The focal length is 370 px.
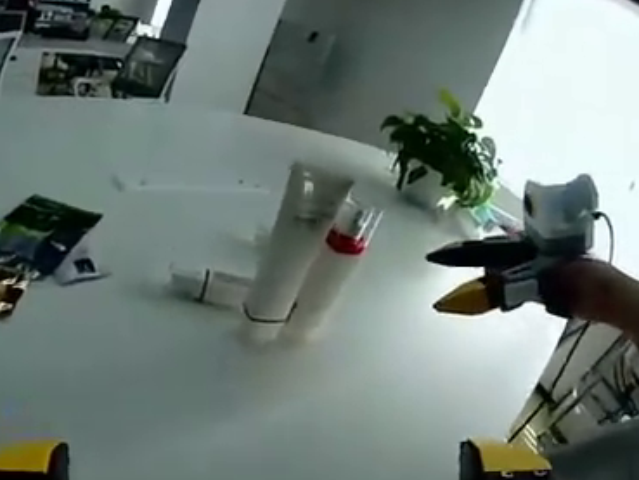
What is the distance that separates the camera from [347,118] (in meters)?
3.127

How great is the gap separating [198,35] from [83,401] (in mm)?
2822

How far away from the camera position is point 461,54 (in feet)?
7.818

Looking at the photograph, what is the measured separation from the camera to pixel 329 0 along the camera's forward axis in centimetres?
312.3

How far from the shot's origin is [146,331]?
30.2 cm

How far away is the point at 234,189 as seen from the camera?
64.4 centimetres

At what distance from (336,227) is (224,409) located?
186mm

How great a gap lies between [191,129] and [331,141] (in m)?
0.658

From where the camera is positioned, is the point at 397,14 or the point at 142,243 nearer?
the point at 142,243

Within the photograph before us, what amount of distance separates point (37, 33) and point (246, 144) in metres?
2.841

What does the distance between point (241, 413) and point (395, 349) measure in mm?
232

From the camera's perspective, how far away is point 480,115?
2.391 m

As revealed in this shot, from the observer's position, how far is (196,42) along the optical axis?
2385 mm

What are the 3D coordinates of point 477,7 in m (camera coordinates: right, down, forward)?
(1.276, -1.812, 2.226)

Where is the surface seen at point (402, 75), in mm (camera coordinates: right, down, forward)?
(707, -1345, 2728)

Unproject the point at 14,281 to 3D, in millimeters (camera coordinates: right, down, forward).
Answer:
(-295, 32, 264)

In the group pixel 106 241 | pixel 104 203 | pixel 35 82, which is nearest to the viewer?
pixel 106 241

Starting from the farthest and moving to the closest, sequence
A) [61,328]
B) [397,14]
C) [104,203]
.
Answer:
1. [397,14]
2. [104,203]
3. [61,328]

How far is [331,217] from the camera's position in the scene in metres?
0.307

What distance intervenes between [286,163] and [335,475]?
0.761 m

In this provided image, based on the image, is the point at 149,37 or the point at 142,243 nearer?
the point at 142,243

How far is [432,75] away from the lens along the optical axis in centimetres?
256.6
